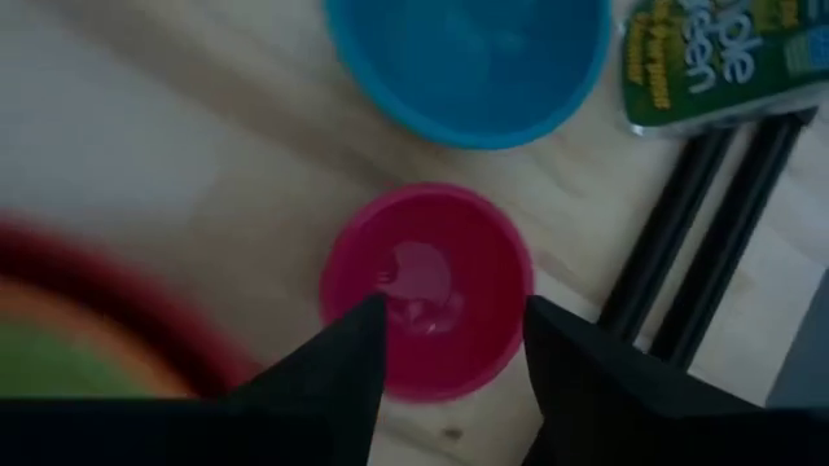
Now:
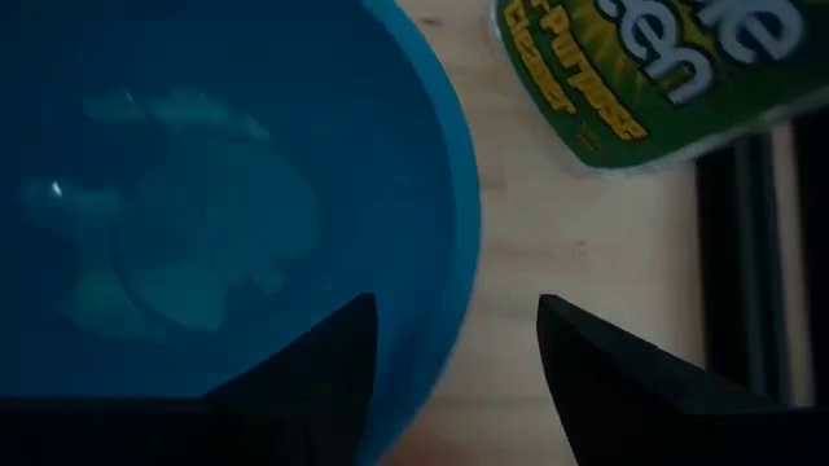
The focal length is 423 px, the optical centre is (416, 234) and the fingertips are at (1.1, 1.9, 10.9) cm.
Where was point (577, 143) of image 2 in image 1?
[634, 104]
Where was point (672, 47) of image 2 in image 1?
[704, 64]
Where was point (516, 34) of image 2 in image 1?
[633, 31]
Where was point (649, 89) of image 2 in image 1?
[683, 82]
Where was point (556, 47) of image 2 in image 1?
[651, 44]
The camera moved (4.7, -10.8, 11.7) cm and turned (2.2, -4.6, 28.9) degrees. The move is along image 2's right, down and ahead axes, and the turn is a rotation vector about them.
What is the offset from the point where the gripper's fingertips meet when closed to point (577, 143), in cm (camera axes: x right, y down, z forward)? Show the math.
In image 1: (634, 104)
Lens distortion: small
Without the rotation = (634, 104) rotated by (-2.2, 4.6, -28.9) degrees = (584, 17)
Parallax in y = 17 - 143 = -126 px
Pixels from centre = 17 - 234 = -217 px
Depth = (focal length · move down - pixels from centre · move ahead) / parallax = (423 · (-10.8) - (-217) · 11.7) / (-126) = (-4568.4 - (-2538.9)) / (-126) = -2029.5 / (-126) = 16.1 cm
Right of the camera = (x - centre x) · depth / focal length = (577 - 416) · 16.1 / 423 = 6.1 cm
Down from the camera = (y - centre y) · depth / focal length = (143 - 234) · 16.1 / 423 = -3.5 cm
Offset = (right, down, depth) - fingertips = (6.1, -3.5, 16.1) - (1.1, 1.9, 10.9) = (5.0, -5.4, 5.2) cm
Between the fingers? no
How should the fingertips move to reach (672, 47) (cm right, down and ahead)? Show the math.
In image 1: (704, 64)
Lens distortion: small
Without the rotation = (704, 64) rotated by (-2.2, 4.6, -28.9) degrees = (628, -55)
Parallax in y = -55 - 47 = -102 px
Pixels from centre = -55 - 234 = -289 px
Depth = (focal length · move down - pixels from centre · move ahead) / parallax = (423 · (-10.8) - (-289) · 11.7) / (-102) = (-4568.4 - (-3381.3)) / (-102) = -1187.1 / (-102) = 11.6 cm
Right of the camera ≈ 7.1 cm
Down from the camera ≈ -5.3 cm
Offset = (right, down, depth) - fingertips = (7.1, -5.3, 11.6) - (1.1, 1.9, 10.9) = (6.0, -7.2, 0.7) cm
Between the fingers? no
